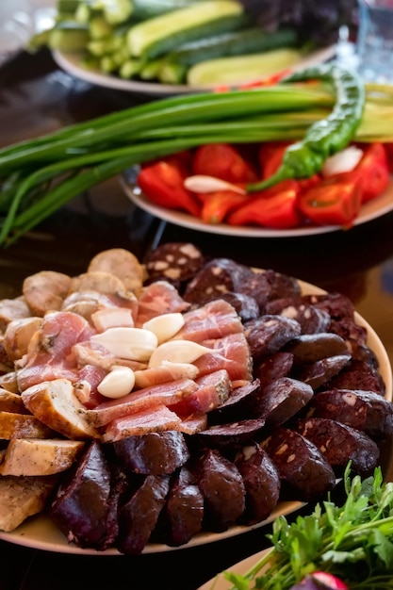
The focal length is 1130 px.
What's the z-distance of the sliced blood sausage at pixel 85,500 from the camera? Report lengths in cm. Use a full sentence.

The sliced blood sausage at pixel 85,500 appears at a camera distance of 60.7 cm.

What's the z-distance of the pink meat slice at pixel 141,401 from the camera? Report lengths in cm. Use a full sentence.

The pink meat slice at pixel 141,401 appears at a camera distance of 64.9 cm.

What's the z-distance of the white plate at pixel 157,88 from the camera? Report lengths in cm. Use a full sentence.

The white plate at pixel 157,88 appears at a camera distance of 108.4 cm.

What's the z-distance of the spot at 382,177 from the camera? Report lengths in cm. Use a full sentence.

The spot at 382,177 appears at a camera distance of 87.7 cm.

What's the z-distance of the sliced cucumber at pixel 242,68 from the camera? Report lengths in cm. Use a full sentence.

The sliced cucumber at pixel 242,68 appears at a camera distance of 109.9 cm.

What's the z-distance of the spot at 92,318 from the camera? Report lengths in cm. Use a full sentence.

The spot at 92,318 appears at a camera distance of 71.0 cm.

